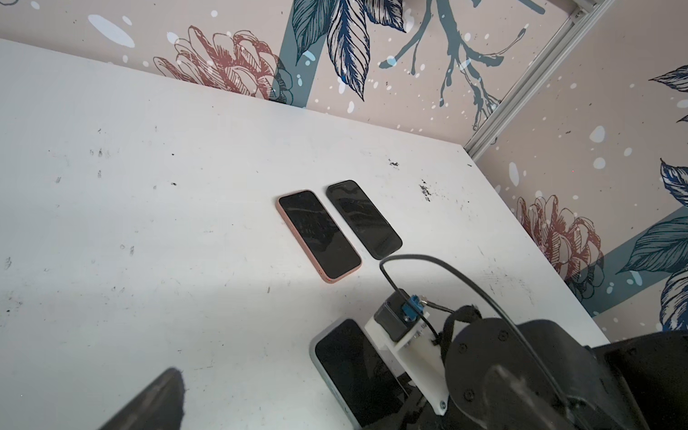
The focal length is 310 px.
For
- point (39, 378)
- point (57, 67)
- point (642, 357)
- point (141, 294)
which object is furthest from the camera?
point (57, 67)

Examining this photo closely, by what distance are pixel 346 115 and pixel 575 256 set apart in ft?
2.053

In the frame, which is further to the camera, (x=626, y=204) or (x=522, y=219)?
(x=522, y=219)

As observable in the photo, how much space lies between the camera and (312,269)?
427 millimetres

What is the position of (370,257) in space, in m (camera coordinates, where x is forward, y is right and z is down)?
(0.491, 0.041, 0.062)

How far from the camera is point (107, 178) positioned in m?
0.374

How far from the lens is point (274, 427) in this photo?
0.295 m

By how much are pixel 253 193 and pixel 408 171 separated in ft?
1.264

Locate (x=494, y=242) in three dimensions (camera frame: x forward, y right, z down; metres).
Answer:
(0.680, 0.325, 0.054)

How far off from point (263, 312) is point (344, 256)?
142 millimetres

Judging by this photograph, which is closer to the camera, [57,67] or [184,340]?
[184,340]

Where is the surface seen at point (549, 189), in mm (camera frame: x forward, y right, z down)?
(793, 517, -61)

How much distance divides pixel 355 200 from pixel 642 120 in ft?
2.005

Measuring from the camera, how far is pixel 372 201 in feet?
1.916

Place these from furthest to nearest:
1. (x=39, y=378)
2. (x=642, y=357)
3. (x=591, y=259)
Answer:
(x=591, y=259) → (x=39, y=378) → (x=642, y=357)

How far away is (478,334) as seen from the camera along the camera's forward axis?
200mm

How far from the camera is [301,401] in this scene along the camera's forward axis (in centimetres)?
32.0

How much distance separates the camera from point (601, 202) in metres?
0.698

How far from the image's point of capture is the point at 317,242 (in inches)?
17.56

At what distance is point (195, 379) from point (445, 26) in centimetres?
75.4

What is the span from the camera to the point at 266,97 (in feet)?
2.150

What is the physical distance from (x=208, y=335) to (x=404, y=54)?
25.82 inches

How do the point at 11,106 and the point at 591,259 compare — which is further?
the point at 591,259
